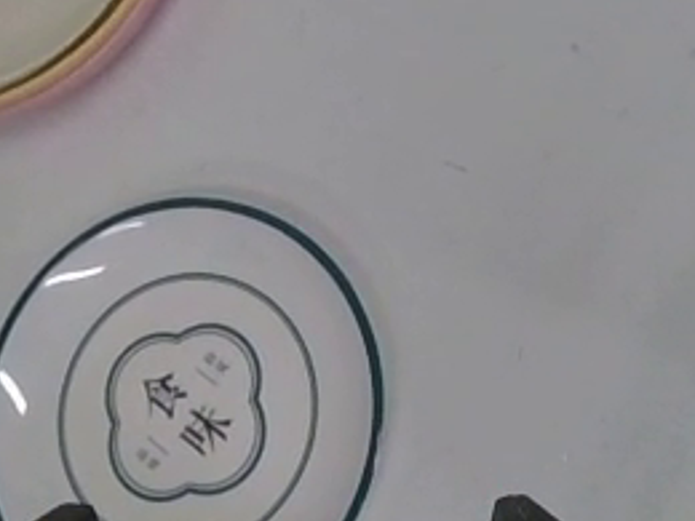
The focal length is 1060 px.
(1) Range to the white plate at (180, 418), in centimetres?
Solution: approximately 42.8 centimetres
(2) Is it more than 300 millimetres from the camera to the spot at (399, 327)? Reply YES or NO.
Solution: YES
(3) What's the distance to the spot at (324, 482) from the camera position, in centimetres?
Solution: approximately 40.1 centimetres
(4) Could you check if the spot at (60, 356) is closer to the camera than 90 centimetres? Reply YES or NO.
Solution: YES
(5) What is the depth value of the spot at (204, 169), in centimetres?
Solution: approximately 46.3 centimetres
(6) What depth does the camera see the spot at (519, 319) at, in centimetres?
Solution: approximately 40.3 centimetres
